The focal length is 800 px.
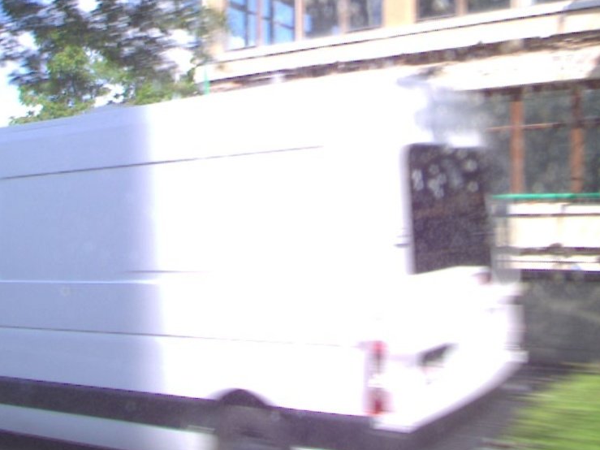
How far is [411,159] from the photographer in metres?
5.72

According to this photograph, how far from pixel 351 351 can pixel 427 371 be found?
1.18m

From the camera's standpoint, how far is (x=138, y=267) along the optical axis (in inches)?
191

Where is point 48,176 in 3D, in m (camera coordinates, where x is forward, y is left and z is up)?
(5.33, 1.67, 0.31)

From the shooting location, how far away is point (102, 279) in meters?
5.05

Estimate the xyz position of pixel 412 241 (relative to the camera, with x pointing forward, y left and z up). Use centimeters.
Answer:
(553, -79, -11)

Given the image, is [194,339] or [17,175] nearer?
[194,339]

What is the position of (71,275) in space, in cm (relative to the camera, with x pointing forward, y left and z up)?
(518, 148, -32)

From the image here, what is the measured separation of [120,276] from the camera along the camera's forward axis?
16.3 ft

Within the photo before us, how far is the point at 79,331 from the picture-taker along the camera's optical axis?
5101mm

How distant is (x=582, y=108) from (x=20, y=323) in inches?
656

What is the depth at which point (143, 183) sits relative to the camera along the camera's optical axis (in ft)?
16.1

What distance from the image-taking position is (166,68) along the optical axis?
974cm

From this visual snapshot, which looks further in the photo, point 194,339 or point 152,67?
point 152,67

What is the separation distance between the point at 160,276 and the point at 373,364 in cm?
143

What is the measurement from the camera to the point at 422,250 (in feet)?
18.9

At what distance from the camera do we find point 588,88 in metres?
15.4

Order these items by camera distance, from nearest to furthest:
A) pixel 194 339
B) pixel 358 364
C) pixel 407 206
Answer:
pixel 194 339, pixel 358 364, pixel 407 206

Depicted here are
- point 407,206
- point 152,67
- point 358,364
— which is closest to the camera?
point 358,364

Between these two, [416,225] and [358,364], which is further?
[416,225]

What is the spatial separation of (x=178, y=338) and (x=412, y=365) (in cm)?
174

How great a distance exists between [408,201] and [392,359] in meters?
1.09

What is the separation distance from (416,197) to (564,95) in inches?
519
